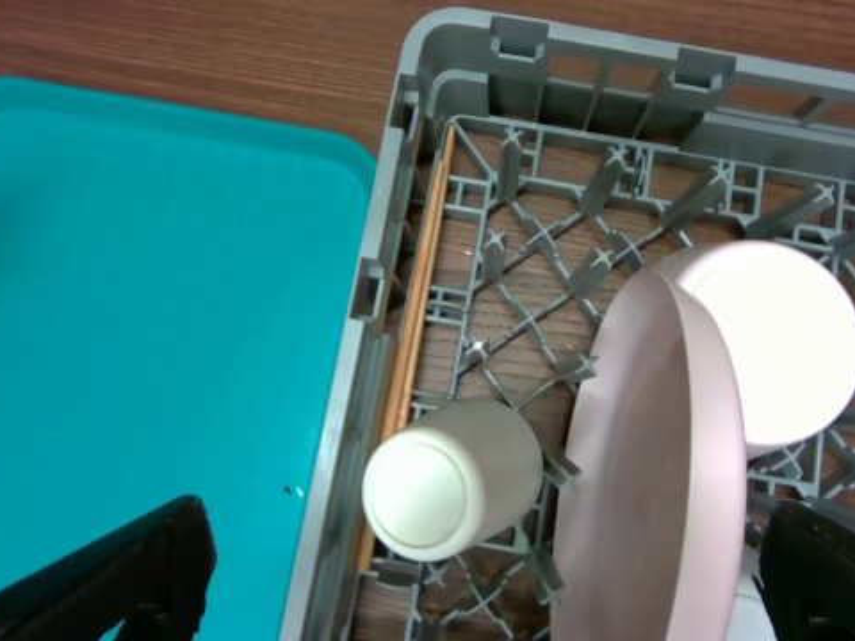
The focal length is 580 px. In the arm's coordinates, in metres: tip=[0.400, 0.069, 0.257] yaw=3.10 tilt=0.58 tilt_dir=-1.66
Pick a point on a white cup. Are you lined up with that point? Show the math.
White cup: at (451, 474)
Going straight down, the gripper lands at: (476, 452)
Gap right in the image ≈ -0.011 m
Gap up in the image ≈ -0.009 m
Image right, in the arm's axes = (cos(yaw), sin(yaw)) = (cos(3.10), sin(3.10)) = (-0.999, 0.042)
Image up, in the arm's axes = (-sin(yaw), cos(yaw)) = (-0.042, -0.999)
Move = gap right · image right + gap up · image up = -0.011 · (-0.999, 0.042) + (-0.009) · (-0.042, -0.999) = (0.011, 0.009) m
Goal = tip + move = (0.400, 0.069) + (0.011, 0.009) = (0.411, 0.078) m
Length of the move = √(0.011² + 0.009²) = 0.014 m
Lined up (within 0.02 m)? 0.014 < 0.02, so yes
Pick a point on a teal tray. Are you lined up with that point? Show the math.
Teal tray: at (143, 225)
Going straight down, the gripper lands at: (476, 452)
Gap right in the image ≈ -0.218 m
Gap up in the image ≈ 0.135 m
Image right, in the arm's axes = (cos(yaw), sin(yaw)) = (cos(3.10), sin(3.10)) = (-0.999, 0.042)
Image up, in the arm's axes = (-sin(yaw), cos(yaw)) = (-0.042, -0.999)
Move = gap right · image right + gap up · image up = -0.218 · (-0.999, 0.042) + 0.135 · (-0.042, -0.999) = (0.212, -0.144) m
Goal = tip + move = (0.400, 0.069) + (0.212, -0.144) = (0.612, -0.075) m
Length of the move = √(0.212² + (-0.144)²) = 0.256 m
Lined up (within 0.02 m)? 0.256 ≥ 0.02, so no
